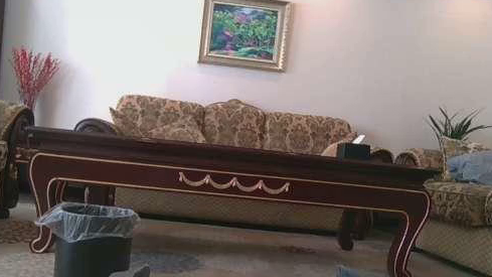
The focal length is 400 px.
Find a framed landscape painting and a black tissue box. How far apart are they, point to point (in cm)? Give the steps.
Framed landscape painting: pixel (246, 29), depth ≈ 361.7 cm
Black tissue box: pixel (362, 150), depth ≈ 176.9 cm
Offset across the image ≈ 133.5 cm
Depth offset = 361.7 − 176.9 = 184.8 cm
Distance = √(offset across the image² + depth offset²) = √(133.5² + 184.8²) = 228.0 cm
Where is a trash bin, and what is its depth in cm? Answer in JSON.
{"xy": [94, 235], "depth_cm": 105.4}
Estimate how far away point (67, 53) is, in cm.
358.0
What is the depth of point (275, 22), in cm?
361.9
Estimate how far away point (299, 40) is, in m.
3.650
